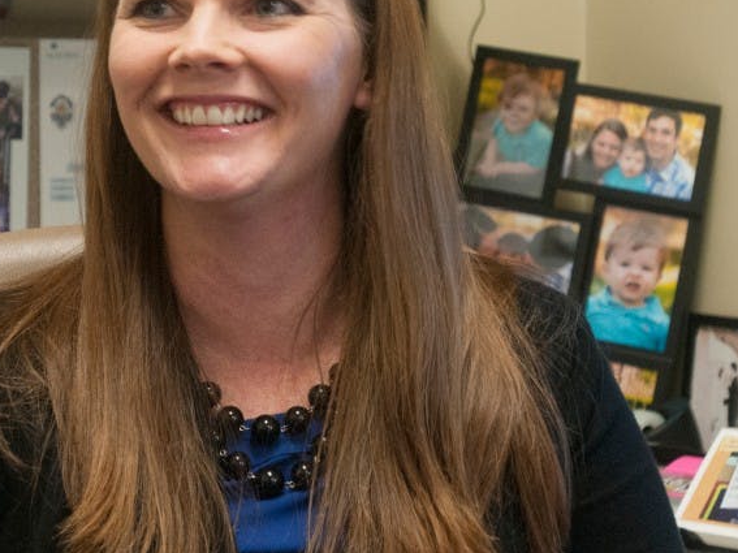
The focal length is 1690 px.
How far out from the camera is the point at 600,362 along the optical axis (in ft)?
4.53

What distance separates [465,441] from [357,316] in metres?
0.13

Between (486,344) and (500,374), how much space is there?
3 cm

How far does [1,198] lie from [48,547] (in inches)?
41.6

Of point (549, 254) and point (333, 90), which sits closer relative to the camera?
point (333, 90)

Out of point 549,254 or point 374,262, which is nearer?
point 374,262

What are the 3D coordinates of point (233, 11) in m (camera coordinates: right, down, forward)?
(-0.10, -0.19, 1.22)

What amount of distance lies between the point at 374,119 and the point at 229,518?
32cm

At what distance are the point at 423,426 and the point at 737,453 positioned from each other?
0.73 meters

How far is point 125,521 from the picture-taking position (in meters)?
1.20

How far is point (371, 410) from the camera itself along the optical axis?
1287mm

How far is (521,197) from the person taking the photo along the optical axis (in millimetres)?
2392

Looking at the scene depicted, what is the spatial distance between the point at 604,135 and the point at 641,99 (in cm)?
7

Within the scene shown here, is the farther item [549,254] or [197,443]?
[549,254]

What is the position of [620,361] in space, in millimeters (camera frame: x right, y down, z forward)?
(343, 115, 2318)

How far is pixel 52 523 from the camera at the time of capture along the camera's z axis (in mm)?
1214

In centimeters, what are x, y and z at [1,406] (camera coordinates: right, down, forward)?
(-27, 10, 124)

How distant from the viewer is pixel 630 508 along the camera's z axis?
133 cm

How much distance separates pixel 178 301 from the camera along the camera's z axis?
1.32 meters

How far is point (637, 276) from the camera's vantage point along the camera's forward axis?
233 centimetres

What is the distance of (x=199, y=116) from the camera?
1205 millimetres
